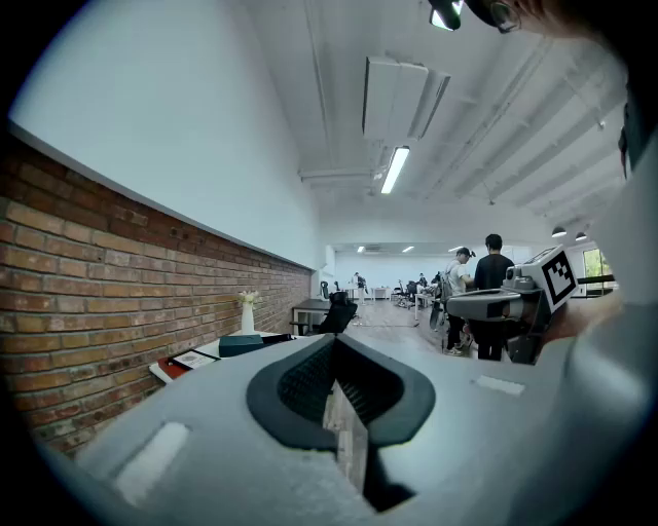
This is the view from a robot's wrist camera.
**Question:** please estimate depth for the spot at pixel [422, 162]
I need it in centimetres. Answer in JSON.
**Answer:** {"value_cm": 245.6}

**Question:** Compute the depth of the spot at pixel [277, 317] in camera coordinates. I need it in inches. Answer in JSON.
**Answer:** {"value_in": 70.8}

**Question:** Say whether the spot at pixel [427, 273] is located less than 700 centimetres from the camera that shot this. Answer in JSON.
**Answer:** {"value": true}

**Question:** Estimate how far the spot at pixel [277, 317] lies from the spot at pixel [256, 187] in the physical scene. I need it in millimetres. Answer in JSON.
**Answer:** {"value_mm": 1478}

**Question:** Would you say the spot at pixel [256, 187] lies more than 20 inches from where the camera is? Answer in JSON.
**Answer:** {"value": true}

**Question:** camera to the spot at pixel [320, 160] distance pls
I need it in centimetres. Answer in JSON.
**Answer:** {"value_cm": 249.6}

